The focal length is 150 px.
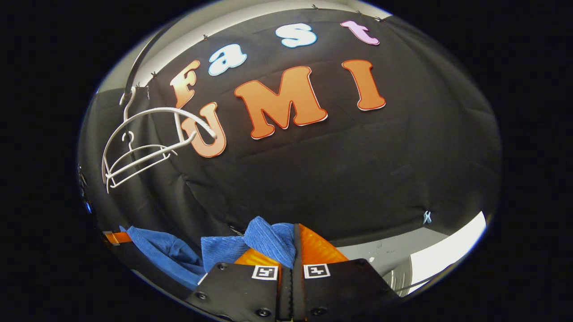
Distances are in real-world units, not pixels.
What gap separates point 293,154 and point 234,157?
329 mm

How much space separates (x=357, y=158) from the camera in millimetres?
692

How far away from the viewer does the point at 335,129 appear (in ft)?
2.148

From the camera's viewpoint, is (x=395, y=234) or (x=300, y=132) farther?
(x=395, y=234)

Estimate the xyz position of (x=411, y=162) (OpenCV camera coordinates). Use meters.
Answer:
(0.766, -0.013, 0.645)

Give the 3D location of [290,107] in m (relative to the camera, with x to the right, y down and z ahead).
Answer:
(0.017, -0.311, 0.638)

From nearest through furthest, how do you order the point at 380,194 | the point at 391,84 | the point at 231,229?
the point at 391,84 < the point at 380,194 < the point at 231,229

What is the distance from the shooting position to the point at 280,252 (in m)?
0.085

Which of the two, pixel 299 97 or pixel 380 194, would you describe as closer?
pixel 299 97

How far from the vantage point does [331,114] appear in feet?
2.070

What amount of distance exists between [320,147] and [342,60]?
0.559m

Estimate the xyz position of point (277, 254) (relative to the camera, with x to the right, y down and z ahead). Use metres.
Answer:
(-0.007, 0.073, 0.083)

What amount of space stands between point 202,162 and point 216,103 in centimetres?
41.3

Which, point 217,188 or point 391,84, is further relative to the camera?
point 217,188

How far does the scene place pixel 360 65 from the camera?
0.500 m

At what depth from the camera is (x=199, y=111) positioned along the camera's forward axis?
2.155 ft

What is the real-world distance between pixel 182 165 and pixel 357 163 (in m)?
1.098

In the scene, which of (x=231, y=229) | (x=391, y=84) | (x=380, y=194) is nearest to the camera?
(x=391, y=84)

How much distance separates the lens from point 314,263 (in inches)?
2.91

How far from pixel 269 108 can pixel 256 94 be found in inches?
4.29

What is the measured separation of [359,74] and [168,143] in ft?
4.059

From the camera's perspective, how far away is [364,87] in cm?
55.1

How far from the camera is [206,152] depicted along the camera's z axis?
2.434 feet
